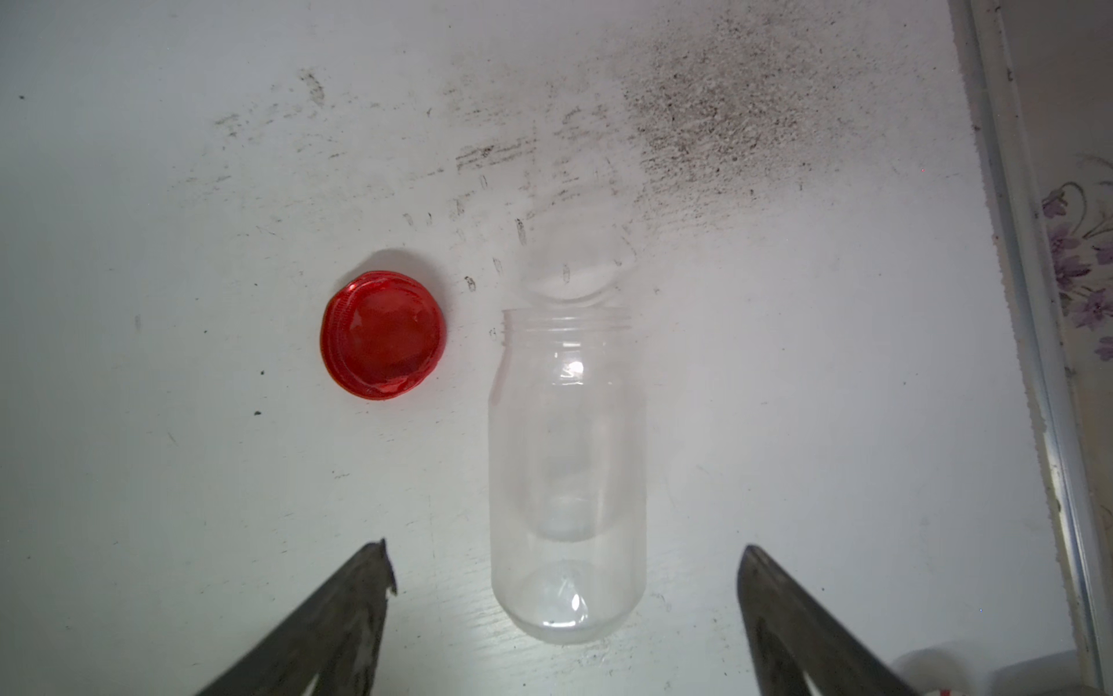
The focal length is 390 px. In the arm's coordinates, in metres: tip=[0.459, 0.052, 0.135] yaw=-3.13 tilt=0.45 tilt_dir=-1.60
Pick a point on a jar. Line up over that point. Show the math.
Jar: pixel (566, 424)
Spot straight below the gripper: (558, 437)
Error right in the image ≈ 0.005 m
Error up in the image ≈ 0.007 m
Image right, in the arm's axes = (cos(yaw), sin(yaw)) = (cos(-3.13), sin(-3.13)) = (-1.000, -0.012)
Image up, in the arm's axes = (-sin(yaw), cos(yaw)) = (0.012, -1.000)
Move = error right × image right + error up × image up = 0.005 × (-1.000, -0.012) + 0.007 × (0.012, -1.000) = (-0.005, -0.007) m
Target = tip + move = (0.459, 0.052) + (-0.005, -0.007) = (0.454, 0.045) m
Distance to move = √((-0.005)² + (-0.007)²) = 0.009 m
Lined up already (within 0.02 m)? 0.009 < 0.02, so yes
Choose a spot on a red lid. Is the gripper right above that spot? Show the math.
Red lid: pixel (384, 332)
Spot straight below the gripper: (558, 437)
Error right in the image ≈ -0.096 m
Error up in the image ≈ 0.055 m
Image right, in the arm's axes = (cos(yaw), sin(yaw)) = (cos(-3.13), sin(-3.13)) = (-1.000, -0.012)
Image up, in the arm's axes = (-sin(yaw), cos(yaw)) = (0.012, -1.000)
Move = error right × image right + error up × image up = -0.096 × (-1.000, -0.012) + 0.055 × (0.012, -1.000) = (0.097, -0.054) m
Target = tip + move = (0.459, 0.052) + (0.097, -0.054) = (0.556, -0.002) m
Distance to move = √(0.097² + (-0.054)²) = 0.111 m
Lined up (within 0.02 m)? 0.111 ≥ 0.02, so no
